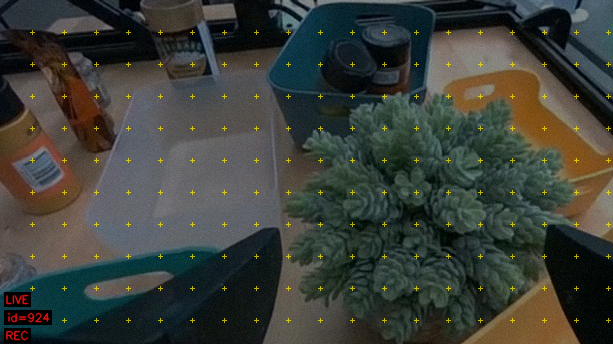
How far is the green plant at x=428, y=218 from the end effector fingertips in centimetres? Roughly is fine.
9 cm
